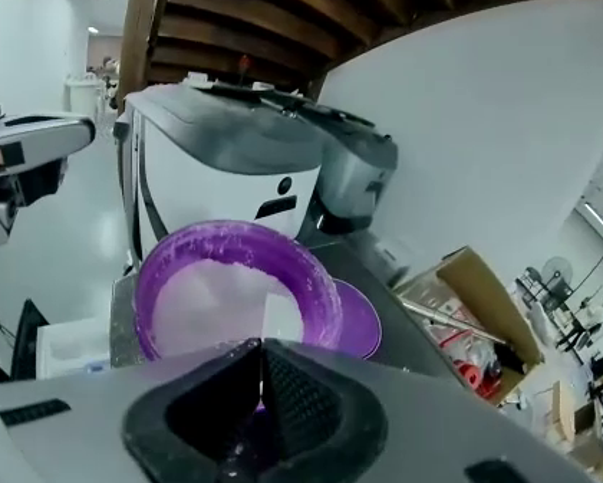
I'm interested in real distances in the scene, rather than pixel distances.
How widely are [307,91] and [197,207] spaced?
5.591 feet

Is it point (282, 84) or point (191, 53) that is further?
point (282, 84)

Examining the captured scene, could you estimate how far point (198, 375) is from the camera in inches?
2.57

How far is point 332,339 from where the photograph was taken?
0.528ft

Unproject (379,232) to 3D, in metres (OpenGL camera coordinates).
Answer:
(0.540, 0.063, -1.485)

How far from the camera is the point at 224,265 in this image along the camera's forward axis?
21.0 cm

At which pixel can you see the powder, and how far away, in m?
[200,298], 0.172 m

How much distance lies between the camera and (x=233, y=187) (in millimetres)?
446

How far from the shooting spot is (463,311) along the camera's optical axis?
2.541ft

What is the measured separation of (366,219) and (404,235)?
0.339 metres

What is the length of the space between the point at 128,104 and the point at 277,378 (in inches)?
31.45

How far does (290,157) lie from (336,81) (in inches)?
53.59

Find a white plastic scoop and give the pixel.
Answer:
(280, 309)

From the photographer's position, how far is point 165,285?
0.558 ft

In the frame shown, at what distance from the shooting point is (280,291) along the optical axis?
21.1 cm

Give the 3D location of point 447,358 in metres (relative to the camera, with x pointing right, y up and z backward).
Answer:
(0.305, -0.236, -0.385)

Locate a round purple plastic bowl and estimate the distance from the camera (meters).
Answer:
[319,295], 0.198 meters

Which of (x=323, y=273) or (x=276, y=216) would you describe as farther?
(x=276, y=216)

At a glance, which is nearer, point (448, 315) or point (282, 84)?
point (448, 315)

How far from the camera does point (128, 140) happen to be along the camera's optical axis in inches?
19.63
